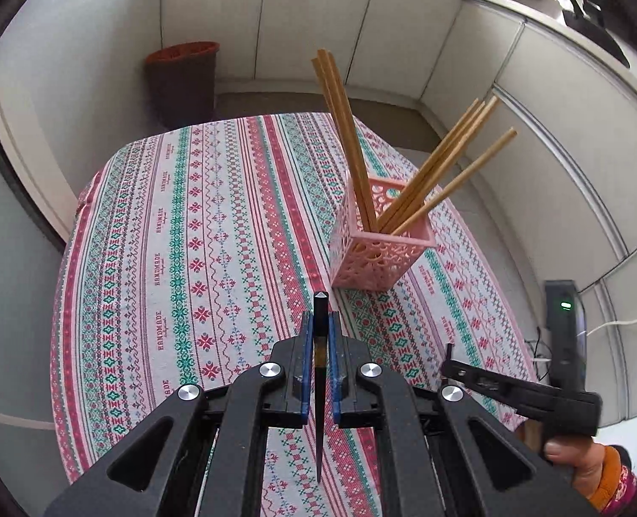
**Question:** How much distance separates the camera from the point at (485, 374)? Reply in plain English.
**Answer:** The point at (485, 374) lies at roughly 14 cm from the camera.

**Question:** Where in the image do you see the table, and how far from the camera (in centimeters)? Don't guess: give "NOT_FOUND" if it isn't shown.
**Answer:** (132, 275), 24 cm

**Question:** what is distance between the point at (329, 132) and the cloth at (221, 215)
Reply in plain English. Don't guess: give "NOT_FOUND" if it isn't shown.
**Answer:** Going straight from the point at (329, 132) to the cloth at (221, 215) covers 24 cm.

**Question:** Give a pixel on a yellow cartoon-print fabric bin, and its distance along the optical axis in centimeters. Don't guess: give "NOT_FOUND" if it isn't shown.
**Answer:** NOT_FOUND

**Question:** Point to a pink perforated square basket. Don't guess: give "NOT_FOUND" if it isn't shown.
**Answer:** (377, 254)

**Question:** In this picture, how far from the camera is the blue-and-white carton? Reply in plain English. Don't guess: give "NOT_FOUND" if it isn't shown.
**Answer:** NOT_FOUND

